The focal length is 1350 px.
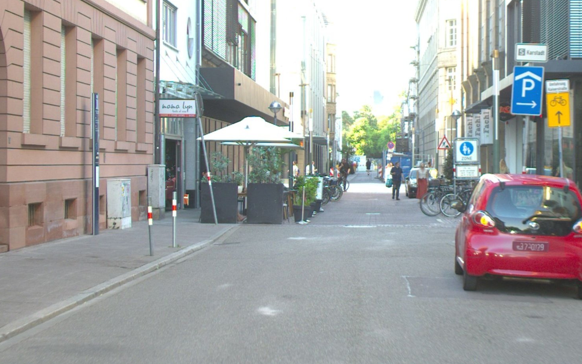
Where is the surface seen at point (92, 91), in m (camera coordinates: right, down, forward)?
(-3.94, -1.79, 26.94)

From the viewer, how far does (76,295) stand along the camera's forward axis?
16023mm

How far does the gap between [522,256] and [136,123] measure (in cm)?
1723

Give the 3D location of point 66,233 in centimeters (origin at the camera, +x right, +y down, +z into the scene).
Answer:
(-406, 92, 2456)

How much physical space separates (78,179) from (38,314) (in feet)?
39.2

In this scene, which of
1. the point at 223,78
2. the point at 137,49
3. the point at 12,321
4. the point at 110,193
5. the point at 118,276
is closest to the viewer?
the point at 12,321

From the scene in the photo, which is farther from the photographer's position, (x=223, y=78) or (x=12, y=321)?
(x=223, y=78)

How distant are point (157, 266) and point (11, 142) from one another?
10.8 feet

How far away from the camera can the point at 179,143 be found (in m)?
41.3

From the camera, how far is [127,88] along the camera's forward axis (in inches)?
1205

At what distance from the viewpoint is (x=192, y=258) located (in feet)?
75.5

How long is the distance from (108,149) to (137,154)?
16.2 ft

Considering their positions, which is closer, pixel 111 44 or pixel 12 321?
pixel 12 321

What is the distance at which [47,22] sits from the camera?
78.3ft

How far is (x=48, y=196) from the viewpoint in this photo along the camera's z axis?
23.2 m

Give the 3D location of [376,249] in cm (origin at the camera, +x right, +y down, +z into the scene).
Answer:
(157, 123, 2489)

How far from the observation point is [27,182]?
2211 centimetres

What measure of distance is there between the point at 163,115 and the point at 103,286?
18.6 meters

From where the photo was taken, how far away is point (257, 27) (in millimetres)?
59722

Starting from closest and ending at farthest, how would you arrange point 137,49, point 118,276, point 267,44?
point 118,276 → point 137,49 → point 267,44

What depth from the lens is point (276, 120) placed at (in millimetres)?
39222

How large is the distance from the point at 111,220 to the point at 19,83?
7483mm

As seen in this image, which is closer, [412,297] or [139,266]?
[412,297]
